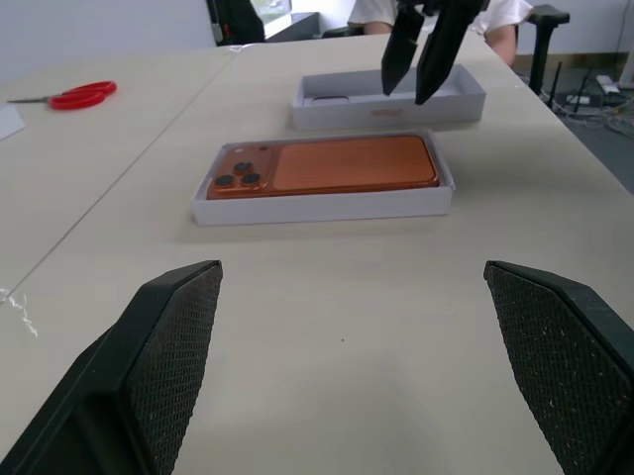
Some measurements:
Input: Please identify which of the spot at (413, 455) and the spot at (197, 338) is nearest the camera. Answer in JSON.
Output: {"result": "spot at (197, 338)"}
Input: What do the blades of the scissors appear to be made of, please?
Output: Metal
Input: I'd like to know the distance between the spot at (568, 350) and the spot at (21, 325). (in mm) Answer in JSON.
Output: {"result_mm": 255}
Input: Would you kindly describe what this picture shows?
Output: Two dark gripper fingers frame a pale tabletop holding an orange phone in a white box, with another open white box, a second dark gripper, red-handled scissors and a partly visible person beyond.
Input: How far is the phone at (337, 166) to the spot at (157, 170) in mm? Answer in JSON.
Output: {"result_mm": 168}
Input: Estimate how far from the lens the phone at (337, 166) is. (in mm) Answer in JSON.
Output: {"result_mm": 277}
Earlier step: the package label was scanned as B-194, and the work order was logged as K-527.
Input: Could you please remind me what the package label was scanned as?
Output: B-194
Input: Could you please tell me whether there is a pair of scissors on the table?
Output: Yes, there is.
